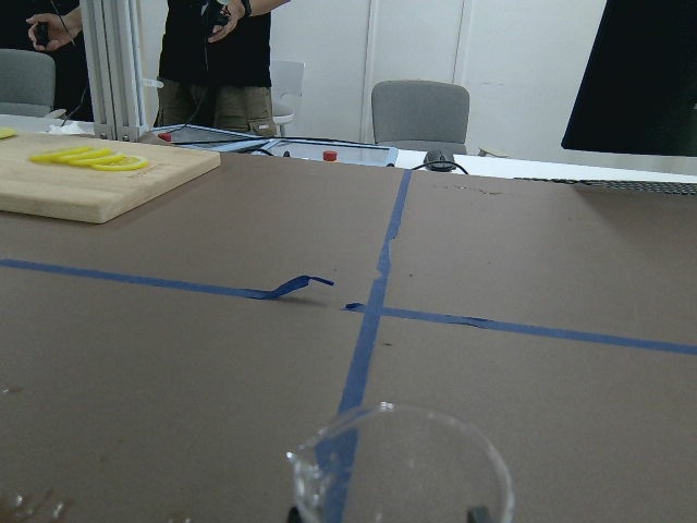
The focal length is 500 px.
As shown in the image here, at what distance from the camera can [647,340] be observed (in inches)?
11.94

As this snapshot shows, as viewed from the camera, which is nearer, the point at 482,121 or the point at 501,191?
the point at 501,191

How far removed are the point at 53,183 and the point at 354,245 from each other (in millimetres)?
282

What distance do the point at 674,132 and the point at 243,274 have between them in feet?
2.18

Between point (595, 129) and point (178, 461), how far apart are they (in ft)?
2.24

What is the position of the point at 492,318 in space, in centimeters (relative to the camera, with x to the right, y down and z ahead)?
(9.0, 3.7, 31.6)

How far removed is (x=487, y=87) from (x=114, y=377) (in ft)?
8.03

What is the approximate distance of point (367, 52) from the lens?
7.876 ft

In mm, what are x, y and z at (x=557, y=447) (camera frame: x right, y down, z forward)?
(89, 80, 216)

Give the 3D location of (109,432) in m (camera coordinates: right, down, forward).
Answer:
(-0.099, 0.071, 0.207)

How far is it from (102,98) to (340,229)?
429mm

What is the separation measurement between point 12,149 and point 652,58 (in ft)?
2.58

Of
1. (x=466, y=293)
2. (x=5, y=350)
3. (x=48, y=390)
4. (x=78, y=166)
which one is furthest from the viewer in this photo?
(x=78, y=166)

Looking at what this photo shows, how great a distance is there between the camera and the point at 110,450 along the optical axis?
198 mm

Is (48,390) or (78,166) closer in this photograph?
(48,390)

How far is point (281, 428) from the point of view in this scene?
21.6 cm

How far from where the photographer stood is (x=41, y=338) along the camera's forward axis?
0.27 m

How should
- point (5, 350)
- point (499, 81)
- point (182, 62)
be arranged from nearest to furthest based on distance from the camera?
point (5, 350), point (182, 62), point (499, 81)

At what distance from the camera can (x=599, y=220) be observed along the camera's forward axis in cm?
52.4

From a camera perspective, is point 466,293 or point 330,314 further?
point 466,293

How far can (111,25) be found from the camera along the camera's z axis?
631mm

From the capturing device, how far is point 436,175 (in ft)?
2.16

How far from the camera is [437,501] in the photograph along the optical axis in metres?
0.18
